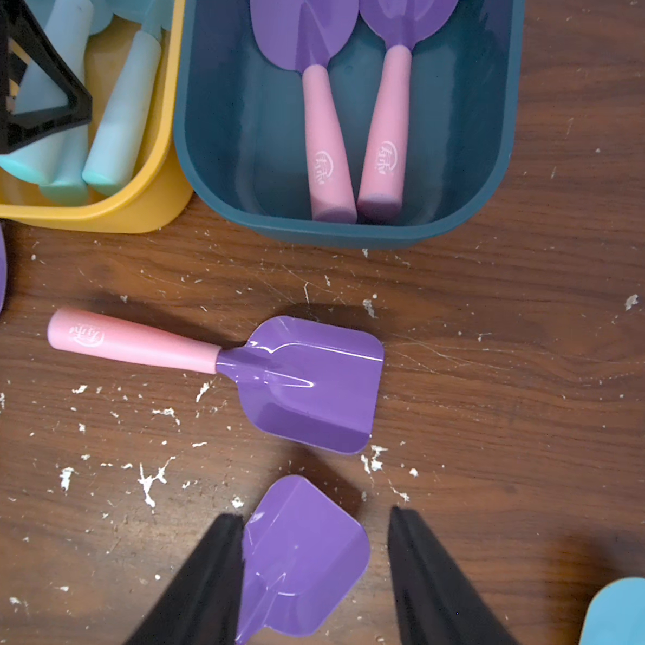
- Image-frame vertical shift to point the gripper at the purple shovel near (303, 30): up
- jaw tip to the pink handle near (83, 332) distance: 194 millimetres
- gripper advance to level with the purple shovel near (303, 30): 235 millimetres
